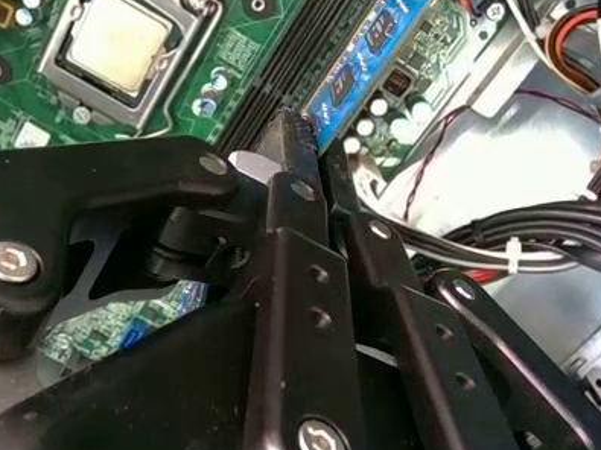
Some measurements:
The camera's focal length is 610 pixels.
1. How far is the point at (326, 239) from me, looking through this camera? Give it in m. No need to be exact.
0.11 metres.
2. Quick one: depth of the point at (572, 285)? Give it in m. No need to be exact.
0.30 metres.
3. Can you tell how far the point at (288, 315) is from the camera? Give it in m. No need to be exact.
0.08 metres.
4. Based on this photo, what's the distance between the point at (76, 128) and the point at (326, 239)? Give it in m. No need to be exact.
0.16 metres.
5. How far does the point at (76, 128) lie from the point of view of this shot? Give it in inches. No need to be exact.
9 inches.
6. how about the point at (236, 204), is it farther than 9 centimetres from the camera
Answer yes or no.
Yes.
